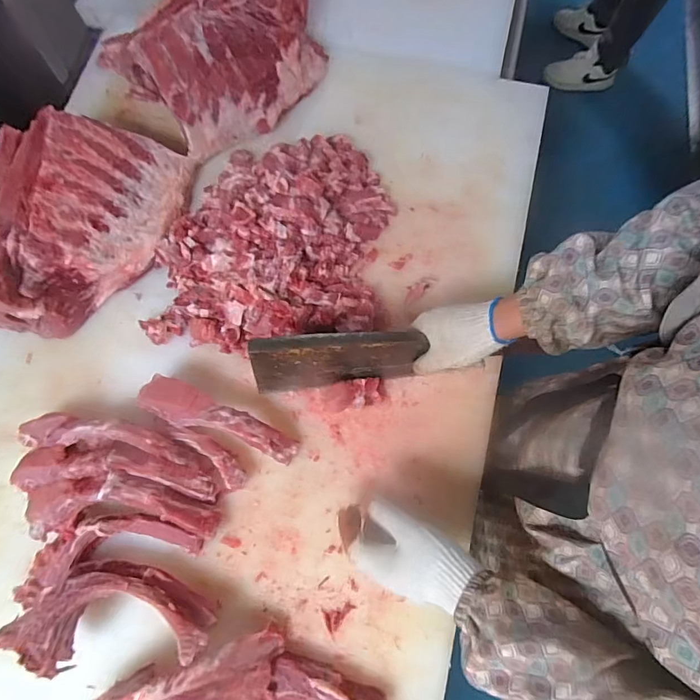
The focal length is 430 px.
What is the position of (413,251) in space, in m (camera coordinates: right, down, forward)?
(0.096, -0.150, 0.685)

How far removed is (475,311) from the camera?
50.9 centimetres

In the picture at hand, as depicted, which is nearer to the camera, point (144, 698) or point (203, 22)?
point (144, 698)

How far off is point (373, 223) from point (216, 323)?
28.5cm

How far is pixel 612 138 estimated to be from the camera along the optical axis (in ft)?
6.22

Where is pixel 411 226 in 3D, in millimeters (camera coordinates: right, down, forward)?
(96, -193, 699)

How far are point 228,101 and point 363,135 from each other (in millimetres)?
221

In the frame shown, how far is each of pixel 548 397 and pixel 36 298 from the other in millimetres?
693

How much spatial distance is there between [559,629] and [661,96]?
2.20 m

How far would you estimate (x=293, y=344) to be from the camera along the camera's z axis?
0.50m

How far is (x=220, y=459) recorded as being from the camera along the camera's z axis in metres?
0.54

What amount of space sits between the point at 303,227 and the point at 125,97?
445 millimetres

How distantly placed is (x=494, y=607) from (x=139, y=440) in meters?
0.44

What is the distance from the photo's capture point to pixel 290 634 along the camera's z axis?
510mm

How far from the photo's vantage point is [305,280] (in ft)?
2.02

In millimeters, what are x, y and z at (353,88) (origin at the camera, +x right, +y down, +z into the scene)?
(4, -452, 787)

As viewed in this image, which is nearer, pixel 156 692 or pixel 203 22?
pixel 156 692

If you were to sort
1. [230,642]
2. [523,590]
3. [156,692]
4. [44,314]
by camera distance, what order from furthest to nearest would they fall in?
[44,314]
[230,642]
[156,692]
[523,590]

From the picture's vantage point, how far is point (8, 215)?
1.953ft

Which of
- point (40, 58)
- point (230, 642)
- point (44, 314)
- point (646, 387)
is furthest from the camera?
point (40, 58)

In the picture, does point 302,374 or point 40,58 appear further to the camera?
point 40,58

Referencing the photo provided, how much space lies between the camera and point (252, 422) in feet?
1.79

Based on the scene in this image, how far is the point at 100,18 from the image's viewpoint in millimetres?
868
